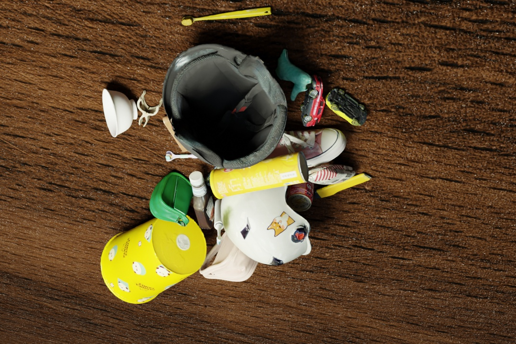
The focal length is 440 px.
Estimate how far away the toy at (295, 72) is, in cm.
93.8
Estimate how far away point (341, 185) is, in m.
1.121
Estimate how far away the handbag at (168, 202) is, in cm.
120.5
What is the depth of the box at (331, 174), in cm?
104.8
